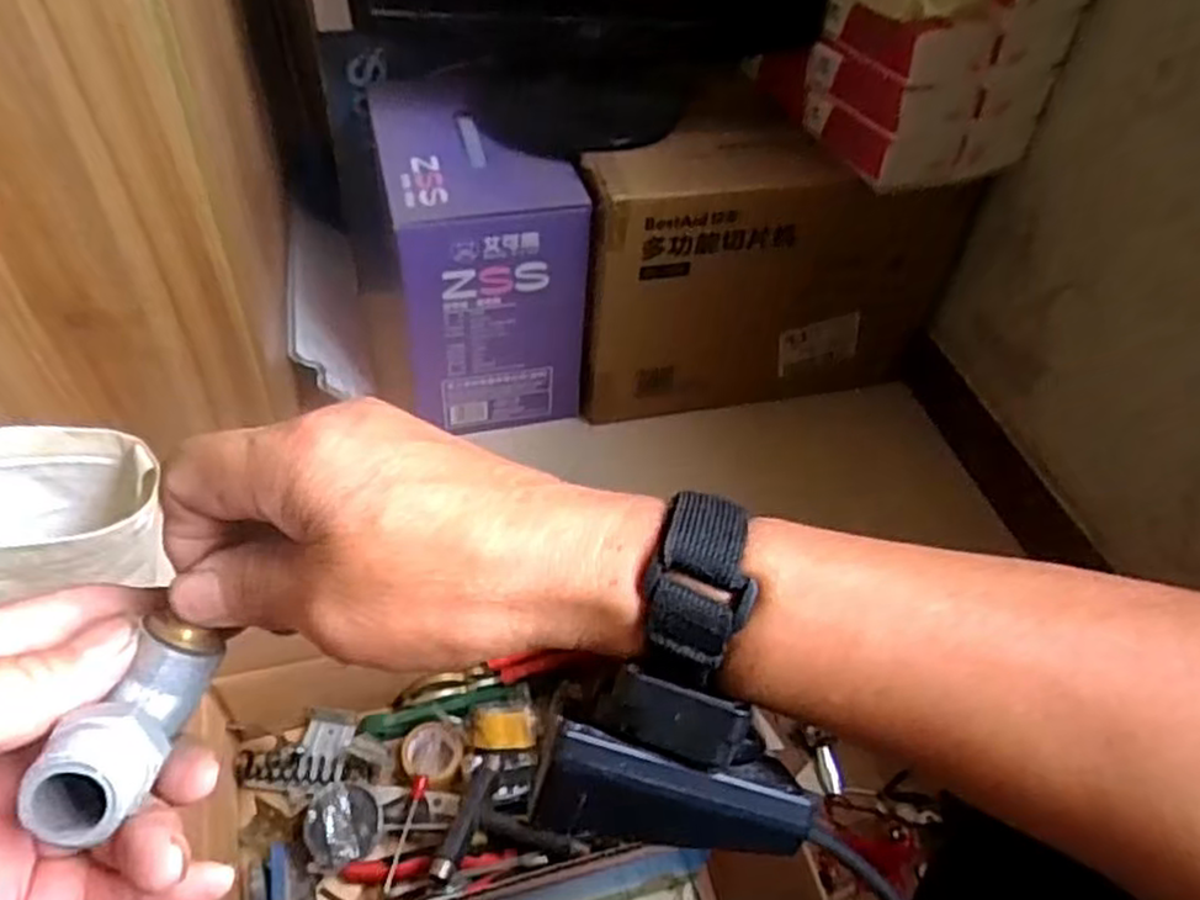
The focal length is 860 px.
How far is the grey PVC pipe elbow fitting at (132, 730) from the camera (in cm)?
23.6
